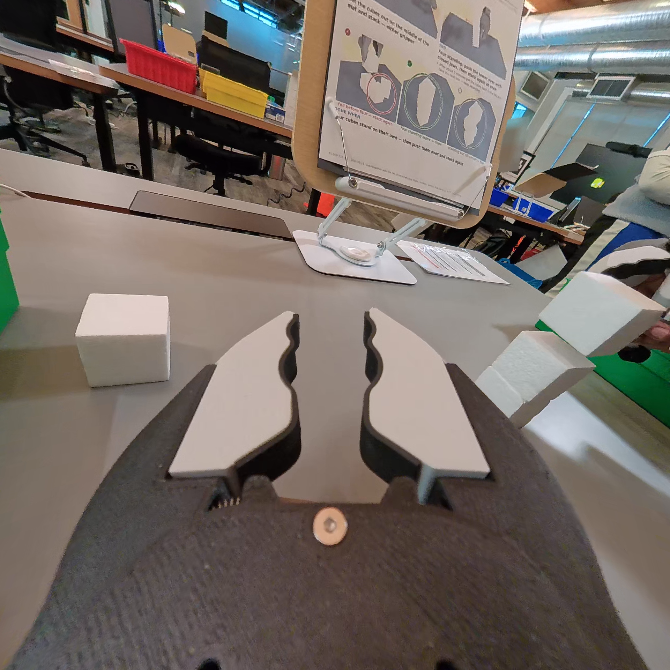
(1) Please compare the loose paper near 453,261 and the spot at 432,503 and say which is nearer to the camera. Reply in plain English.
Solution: Of the loose paper near 453,261 and the spot at 432,503, the one in front from the camera's view is the spot at 432,503.
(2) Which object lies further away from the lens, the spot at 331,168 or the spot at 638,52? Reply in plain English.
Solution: Out of the spot at 331,168 and the spot at 638,52, the one further from the camera is the spot at 638,52.
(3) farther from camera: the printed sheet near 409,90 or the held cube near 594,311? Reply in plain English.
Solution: Seen from the camera, of the printed sheet near 409,90 and the held cube near 594,311 the further one is the printed sheet.
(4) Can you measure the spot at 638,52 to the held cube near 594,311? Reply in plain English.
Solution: Measured in 3D, the distance from the spot at 638,52 to the held cube near 594,311 is 692.4 cm.
